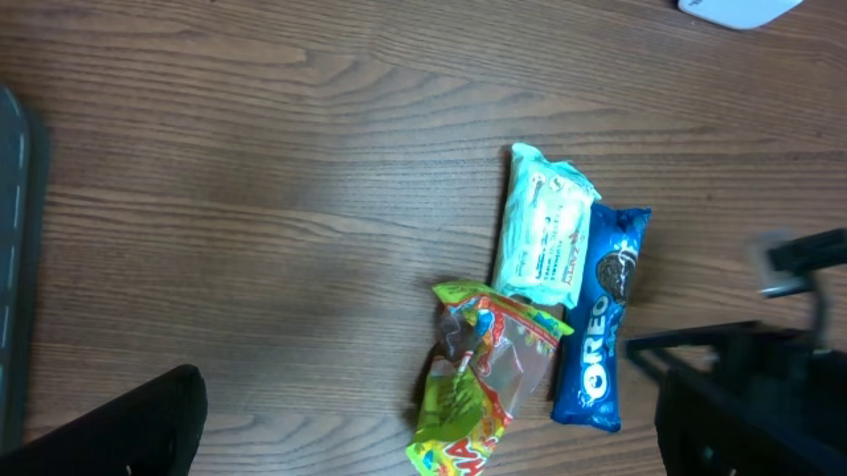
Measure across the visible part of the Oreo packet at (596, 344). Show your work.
Real size ≈ 18.0 cm
Edges: (585, 424), (615, 210)
Size in the image = sqrt((615 - 585)^2 + (424 - 210)^2) = 216 px
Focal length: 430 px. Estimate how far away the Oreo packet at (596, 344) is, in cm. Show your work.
Distance = focal length * real size / size in the image = 430 * 18.0 / 216 = 35.8 cm
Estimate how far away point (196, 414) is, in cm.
9.4
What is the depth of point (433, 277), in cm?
35.5
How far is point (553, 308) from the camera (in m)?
0.377
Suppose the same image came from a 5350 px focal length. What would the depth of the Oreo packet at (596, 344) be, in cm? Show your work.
Distance = focal length * real size / size in the image = 5350 * 18.0 / 216 = 445.8 cm
